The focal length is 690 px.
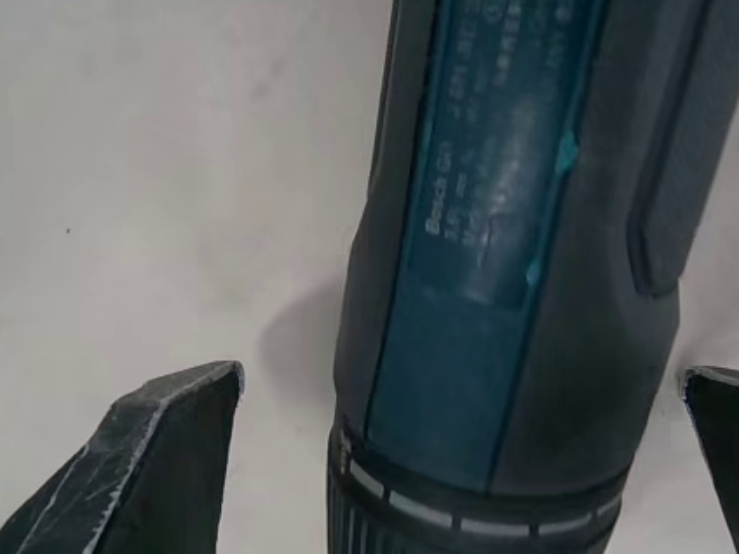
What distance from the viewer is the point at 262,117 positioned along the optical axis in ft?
0.319

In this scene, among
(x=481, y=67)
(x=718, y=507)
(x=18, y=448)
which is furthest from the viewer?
(x=18, y=448)

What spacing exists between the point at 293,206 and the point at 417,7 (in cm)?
4.0

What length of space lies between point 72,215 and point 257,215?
0.030 m

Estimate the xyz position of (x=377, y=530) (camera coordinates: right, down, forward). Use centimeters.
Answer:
(0.1, 3.1, 8.2)

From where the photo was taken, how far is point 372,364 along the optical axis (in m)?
0.079

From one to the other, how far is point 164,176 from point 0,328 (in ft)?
0.145

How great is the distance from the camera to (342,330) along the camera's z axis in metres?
0.086

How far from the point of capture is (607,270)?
2.64 inches

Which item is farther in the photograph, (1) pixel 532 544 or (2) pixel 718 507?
(2) pixel 718 507

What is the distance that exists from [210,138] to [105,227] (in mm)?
24

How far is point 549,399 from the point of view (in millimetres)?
71

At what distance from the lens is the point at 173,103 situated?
0.326ft

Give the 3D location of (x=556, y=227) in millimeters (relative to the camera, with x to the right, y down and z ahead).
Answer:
(18, -5, 65)

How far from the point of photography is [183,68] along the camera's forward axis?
0.318ft

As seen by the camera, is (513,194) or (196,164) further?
(196,164)

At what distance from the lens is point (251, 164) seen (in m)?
0.100

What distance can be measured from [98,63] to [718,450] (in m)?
0.101

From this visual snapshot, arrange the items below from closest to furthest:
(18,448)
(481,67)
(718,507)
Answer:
(481,67), (718,507), (18,448)

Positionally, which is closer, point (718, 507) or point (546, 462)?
point (546, 462)

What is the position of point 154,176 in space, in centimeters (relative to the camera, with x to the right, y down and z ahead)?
(-3.1, -1.5, 10.4)

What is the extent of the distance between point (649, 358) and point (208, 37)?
7.0cm

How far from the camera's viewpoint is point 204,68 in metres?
0.096
